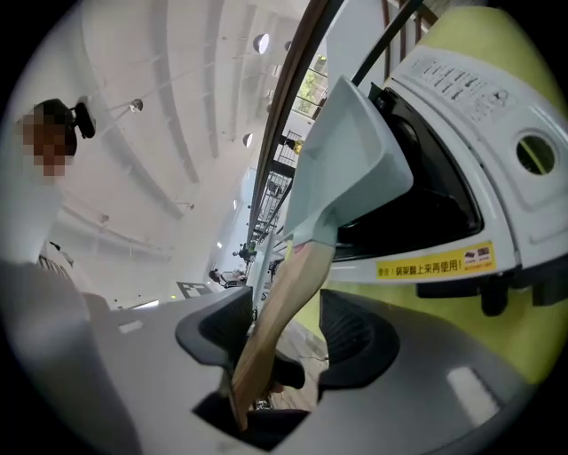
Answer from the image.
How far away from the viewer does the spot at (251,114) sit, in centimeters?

551.8 cm

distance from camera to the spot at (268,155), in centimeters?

65.6 cm

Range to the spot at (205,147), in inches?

160.1 in

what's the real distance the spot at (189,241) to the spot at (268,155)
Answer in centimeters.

440.0 cm

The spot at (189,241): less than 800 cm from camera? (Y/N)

Y

